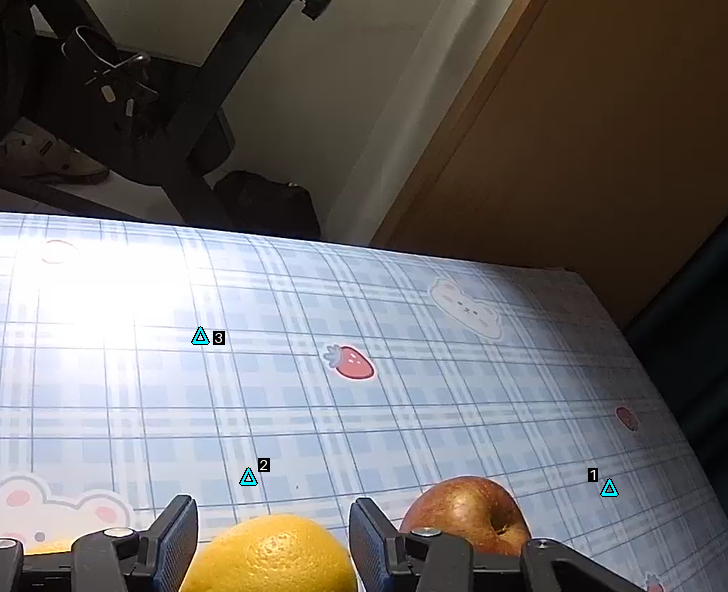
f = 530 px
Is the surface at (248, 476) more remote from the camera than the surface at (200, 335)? No
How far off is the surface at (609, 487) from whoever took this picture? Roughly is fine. Approximately 0.34 metres
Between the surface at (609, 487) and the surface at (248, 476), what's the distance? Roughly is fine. Approximately 0.27 metres
